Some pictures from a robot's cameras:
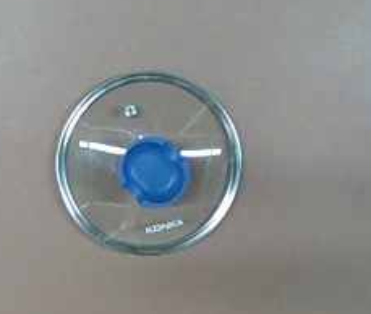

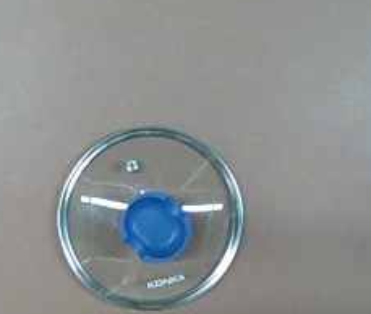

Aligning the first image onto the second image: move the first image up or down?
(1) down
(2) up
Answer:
1
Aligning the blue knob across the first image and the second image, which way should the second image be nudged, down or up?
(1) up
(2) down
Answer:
1
